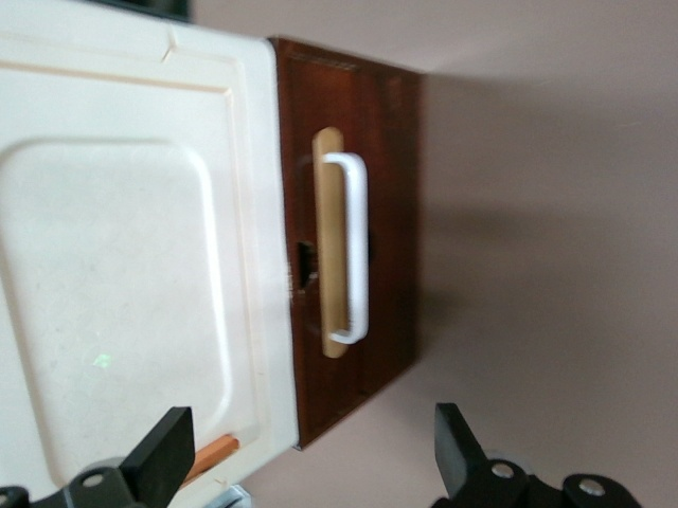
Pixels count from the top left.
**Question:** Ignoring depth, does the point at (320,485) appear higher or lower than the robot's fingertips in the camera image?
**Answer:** lower

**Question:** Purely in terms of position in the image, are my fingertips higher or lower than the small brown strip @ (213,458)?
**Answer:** higher

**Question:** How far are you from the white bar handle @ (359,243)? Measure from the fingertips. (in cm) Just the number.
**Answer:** 19.6

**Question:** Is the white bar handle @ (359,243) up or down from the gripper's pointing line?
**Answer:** up

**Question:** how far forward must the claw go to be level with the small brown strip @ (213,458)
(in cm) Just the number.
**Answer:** 12.0

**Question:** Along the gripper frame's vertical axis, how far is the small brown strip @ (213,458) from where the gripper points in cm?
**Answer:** down: 11.6

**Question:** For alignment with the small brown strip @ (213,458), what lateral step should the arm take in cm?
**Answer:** left: 8.2

